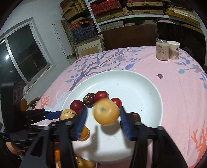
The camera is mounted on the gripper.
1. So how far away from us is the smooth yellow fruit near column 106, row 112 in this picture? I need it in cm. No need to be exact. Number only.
10
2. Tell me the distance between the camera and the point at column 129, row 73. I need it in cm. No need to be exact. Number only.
23
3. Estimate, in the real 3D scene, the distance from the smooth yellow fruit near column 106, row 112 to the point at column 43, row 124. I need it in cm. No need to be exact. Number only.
29
